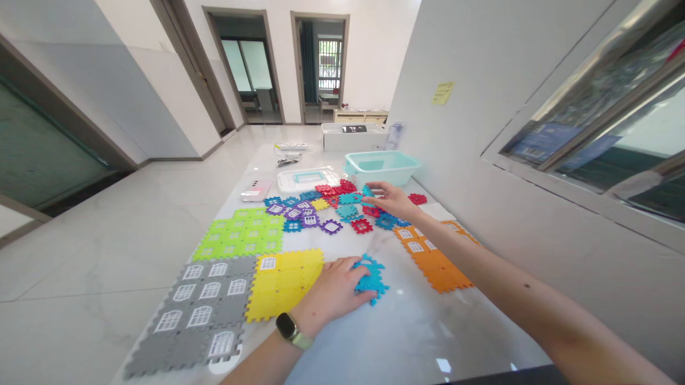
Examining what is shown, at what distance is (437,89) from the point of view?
0.571 metres

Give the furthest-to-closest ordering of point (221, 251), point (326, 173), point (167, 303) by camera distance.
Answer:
point (326, 173) → point (221, 251) → point (167, 303)

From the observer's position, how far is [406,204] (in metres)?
0.370

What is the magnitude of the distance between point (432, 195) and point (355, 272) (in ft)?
1.521

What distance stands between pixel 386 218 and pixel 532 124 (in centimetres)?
41.1

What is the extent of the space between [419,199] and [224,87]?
379.8 cm

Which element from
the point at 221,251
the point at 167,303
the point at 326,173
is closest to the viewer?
the point at 167,303

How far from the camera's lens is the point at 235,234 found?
440 millimetres

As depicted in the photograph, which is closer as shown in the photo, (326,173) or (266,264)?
(266,264)

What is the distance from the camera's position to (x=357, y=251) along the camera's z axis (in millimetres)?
416

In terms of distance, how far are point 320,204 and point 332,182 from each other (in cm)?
16.2

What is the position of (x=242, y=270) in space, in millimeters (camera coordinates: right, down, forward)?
(-216, 221, 359)

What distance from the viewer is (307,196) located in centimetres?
58.0

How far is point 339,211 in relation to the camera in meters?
0.531

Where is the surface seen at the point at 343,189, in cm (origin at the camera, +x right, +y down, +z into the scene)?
(0.4, -1.2, 60.8)

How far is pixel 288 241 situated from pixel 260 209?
0.178 m

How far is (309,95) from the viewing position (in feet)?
20.168

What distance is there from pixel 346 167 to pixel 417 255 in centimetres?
41.8

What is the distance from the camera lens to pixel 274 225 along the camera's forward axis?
0.473 metres

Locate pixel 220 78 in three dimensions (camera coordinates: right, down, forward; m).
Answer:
(-1.905, -2.352, 2.558)

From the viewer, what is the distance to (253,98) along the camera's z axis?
4.949 m

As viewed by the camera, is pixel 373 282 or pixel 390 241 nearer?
pixel 373 282
